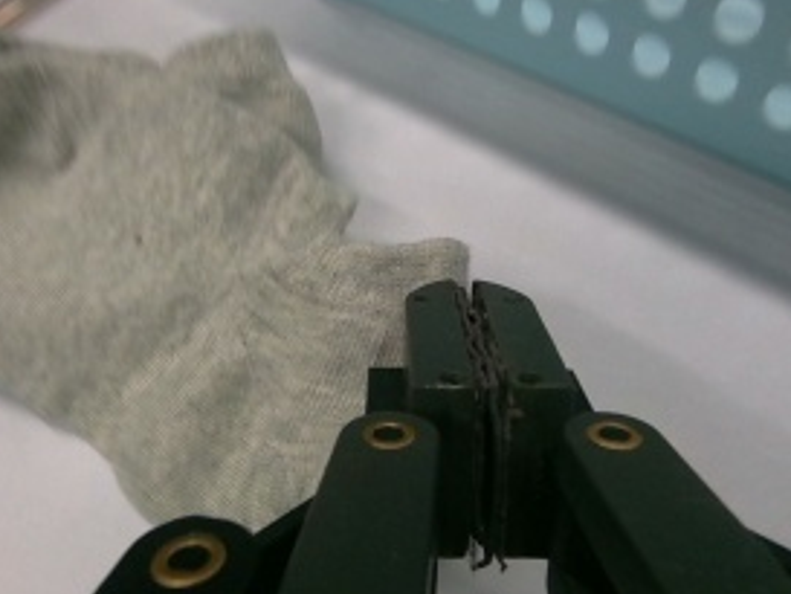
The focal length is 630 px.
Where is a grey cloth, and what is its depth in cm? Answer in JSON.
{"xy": [137, 279], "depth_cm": 13.1}
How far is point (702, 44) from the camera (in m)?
0.128
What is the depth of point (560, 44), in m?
0.153
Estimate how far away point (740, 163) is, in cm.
14.5
